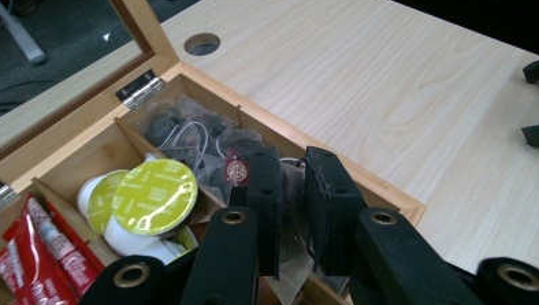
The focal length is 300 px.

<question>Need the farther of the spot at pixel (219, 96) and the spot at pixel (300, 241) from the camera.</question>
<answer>the spot at pixel (219, 96)</answer>
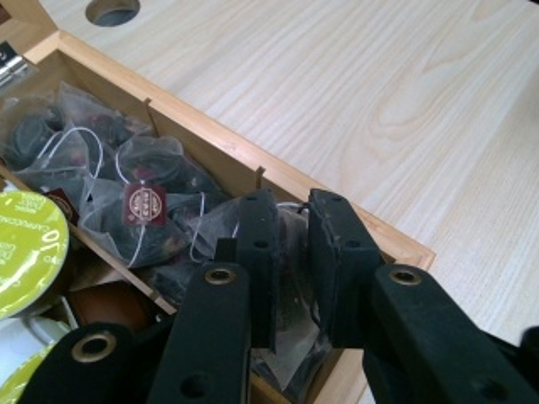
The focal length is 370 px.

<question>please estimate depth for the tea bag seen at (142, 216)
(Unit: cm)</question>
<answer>16.9 centimeters</answer>
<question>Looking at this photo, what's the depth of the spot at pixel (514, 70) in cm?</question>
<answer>30.7 centimeters</answer>
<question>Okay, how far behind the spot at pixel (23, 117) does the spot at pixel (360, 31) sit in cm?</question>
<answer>13.1 centimeters</answer>
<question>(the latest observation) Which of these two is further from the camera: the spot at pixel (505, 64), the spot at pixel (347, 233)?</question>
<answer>the spot at pixel (505, 64)</answer>
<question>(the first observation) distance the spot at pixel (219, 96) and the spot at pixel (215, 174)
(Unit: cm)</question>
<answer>6.9 centimeters</answer>
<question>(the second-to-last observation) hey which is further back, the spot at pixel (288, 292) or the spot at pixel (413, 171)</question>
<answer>the spot at pixel (413, 171)</answer>
